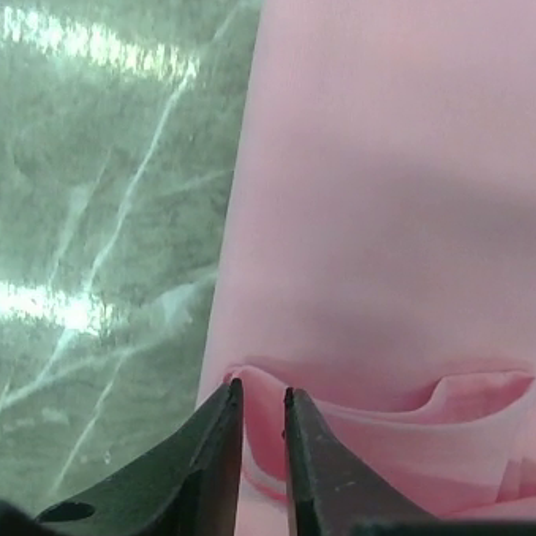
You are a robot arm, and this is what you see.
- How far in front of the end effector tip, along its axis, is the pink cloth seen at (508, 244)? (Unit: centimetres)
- Approx. 6.9 centimetres.
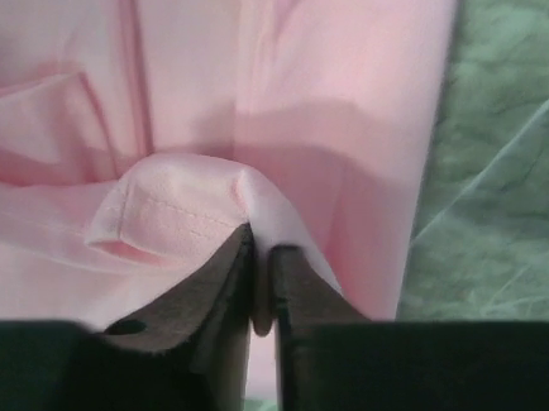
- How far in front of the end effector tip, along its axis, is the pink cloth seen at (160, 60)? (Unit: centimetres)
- Approx. 7.3 centimetres.
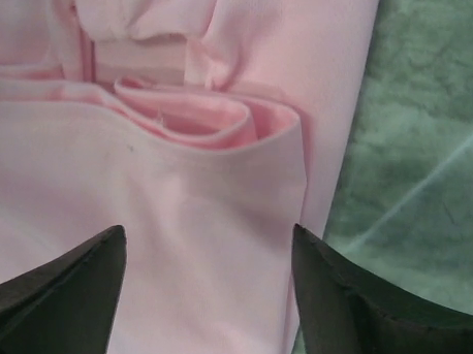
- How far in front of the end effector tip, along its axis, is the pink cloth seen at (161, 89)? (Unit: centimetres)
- Approx. 5.5 centimetres.
